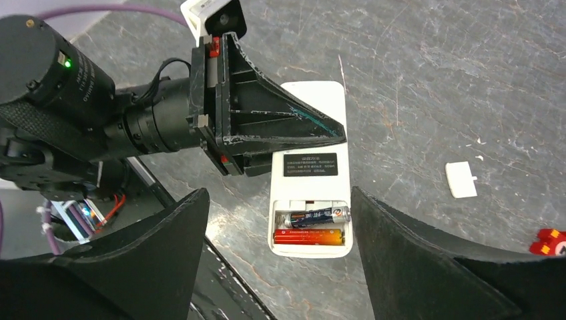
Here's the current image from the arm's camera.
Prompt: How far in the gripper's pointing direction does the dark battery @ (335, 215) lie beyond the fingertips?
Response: 0.6 centimeters

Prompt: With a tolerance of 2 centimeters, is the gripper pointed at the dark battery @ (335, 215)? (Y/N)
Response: N

